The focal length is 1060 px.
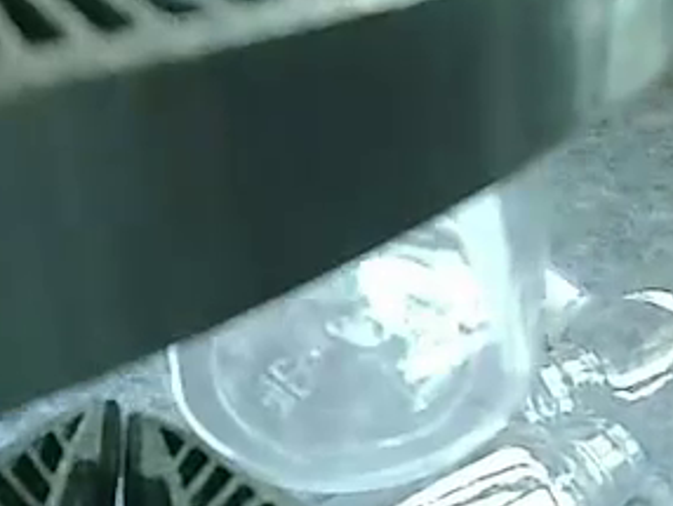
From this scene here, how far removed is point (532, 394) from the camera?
0.279 metres

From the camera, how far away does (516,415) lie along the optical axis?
274 mm

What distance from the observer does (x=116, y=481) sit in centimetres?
12.1

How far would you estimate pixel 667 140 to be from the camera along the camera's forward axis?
0.373 metres

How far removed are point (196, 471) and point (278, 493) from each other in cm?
1.2

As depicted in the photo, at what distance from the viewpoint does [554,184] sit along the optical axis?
1.151 ft

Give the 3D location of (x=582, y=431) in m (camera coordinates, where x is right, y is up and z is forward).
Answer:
(0.059, -0.044, 0.271)

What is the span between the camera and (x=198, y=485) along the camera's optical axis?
0.110 m

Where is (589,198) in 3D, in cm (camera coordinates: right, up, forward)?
(7.8, 1.7, 34.6)

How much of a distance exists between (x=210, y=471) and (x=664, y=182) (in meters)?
0.273

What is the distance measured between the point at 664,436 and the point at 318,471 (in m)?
0.085

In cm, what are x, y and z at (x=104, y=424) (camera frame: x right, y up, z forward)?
(-2.7, -2.0, 12.3)

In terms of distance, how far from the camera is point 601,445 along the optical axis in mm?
268

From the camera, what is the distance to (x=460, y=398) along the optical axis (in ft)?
0.908

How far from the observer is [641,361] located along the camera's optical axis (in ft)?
0.953
